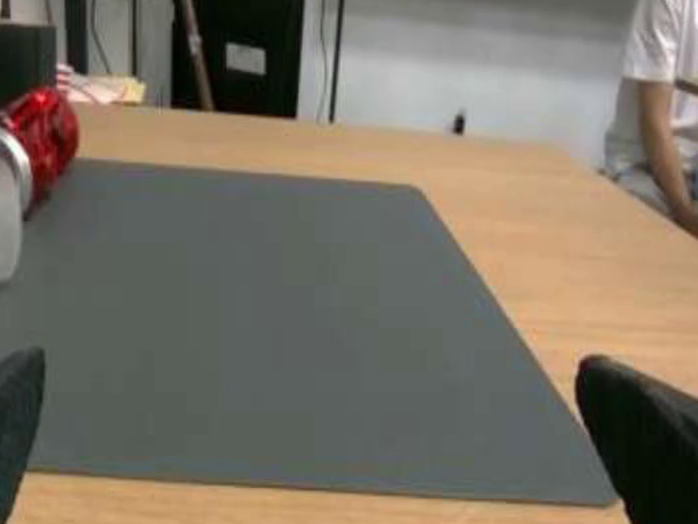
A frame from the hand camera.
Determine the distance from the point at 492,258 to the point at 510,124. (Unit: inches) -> 106.3
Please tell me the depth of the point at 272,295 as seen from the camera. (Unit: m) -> 0.384
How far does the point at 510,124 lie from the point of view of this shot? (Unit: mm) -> 3076
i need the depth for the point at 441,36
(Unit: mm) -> 2951
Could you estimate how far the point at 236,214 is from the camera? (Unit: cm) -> 50.5
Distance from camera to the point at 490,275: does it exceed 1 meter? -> No
